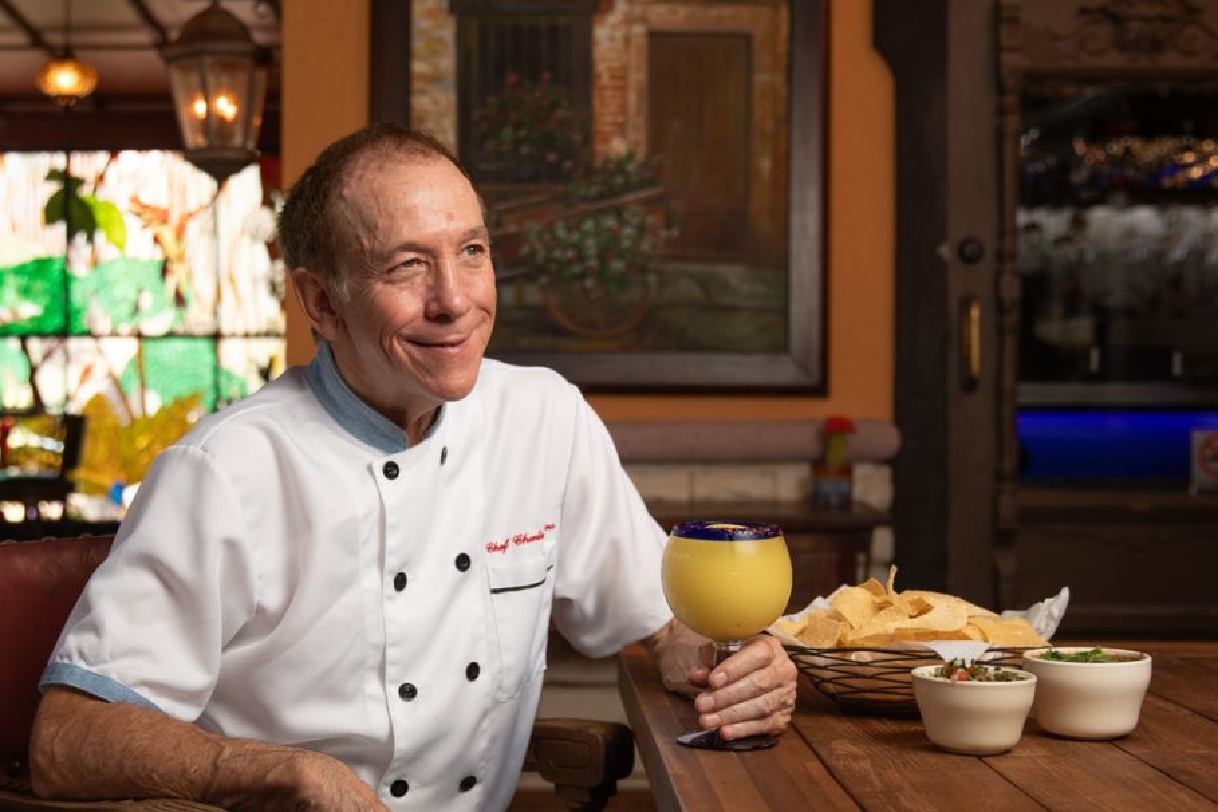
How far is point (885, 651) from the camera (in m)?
1.598
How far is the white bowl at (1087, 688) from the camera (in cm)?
143.8
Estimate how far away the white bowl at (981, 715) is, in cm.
138.4
